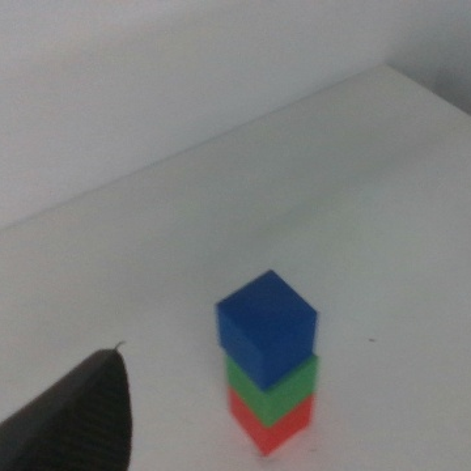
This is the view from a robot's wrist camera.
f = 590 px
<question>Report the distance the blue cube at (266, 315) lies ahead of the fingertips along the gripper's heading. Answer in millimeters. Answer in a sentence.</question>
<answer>The blue cube at (266, 315) lies ahead of the gripper tips, along the gripper axis, by 241 mm.</answer>
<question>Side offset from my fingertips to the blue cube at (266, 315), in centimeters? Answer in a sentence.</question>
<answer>The left-right offset of the blue cube at (266, 315) with respect to the end effector is 2.0 cm left.</answer>
